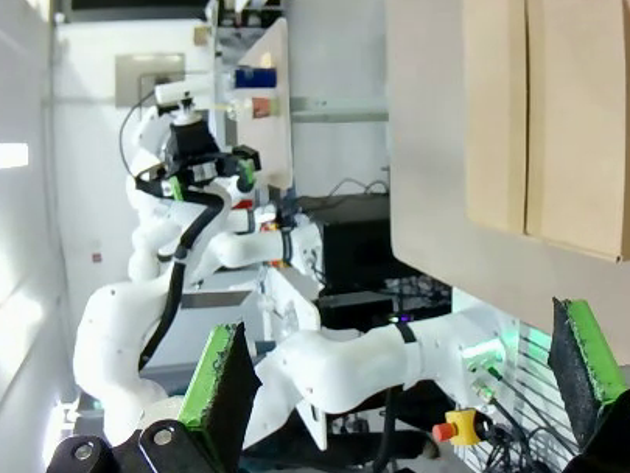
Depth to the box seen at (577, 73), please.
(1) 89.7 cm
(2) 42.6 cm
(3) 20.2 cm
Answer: (2)
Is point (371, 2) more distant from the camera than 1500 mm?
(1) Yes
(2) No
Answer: (1)
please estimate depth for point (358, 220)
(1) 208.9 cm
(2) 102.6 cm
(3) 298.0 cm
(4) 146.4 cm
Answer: (1)
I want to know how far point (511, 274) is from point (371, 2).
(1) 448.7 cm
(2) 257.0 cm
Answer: (2)
